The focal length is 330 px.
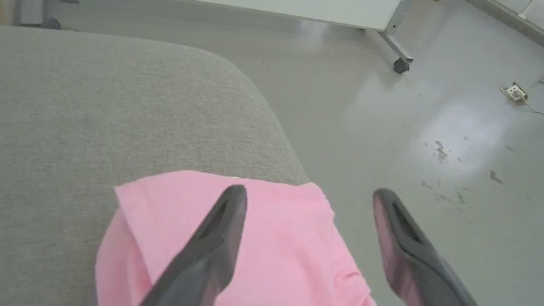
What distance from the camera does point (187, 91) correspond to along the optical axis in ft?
1.051

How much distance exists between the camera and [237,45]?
109.6 centimetres

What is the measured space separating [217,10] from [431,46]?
104.8 cm

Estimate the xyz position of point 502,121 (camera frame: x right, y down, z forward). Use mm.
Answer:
(931, -127, 1264)

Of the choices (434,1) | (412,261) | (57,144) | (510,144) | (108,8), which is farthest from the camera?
(434,1)

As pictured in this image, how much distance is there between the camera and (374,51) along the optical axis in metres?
1.353

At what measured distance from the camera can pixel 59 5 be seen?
0.935 meters

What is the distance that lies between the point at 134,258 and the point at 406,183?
0.836m

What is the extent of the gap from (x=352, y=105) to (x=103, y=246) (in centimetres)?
97.7

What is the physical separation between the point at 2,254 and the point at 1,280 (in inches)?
0.56

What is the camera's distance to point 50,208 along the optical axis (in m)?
0.201

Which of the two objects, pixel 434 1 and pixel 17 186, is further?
pixel 434 1

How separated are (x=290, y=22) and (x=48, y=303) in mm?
1282

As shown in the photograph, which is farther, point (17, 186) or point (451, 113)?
point (451, 113)

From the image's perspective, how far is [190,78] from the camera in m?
0.336

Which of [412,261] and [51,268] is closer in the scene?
[412,261]

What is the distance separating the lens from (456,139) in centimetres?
108.4

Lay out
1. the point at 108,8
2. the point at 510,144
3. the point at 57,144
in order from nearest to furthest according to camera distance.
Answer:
the point at 57,144, the point at 108,8, the point at 510,144

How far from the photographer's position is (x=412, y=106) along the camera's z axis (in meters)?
1.156

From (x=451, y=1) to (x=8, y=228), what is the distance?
271.1cm

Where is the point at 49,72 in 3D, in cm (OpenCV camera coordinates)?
(-17.6, -6.4, 27.6)

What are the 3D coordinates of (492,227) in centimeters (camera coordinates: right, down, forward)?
(60.1, 20.3, 84.5)

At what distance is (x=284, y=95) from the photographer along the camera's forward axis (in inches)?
39.06
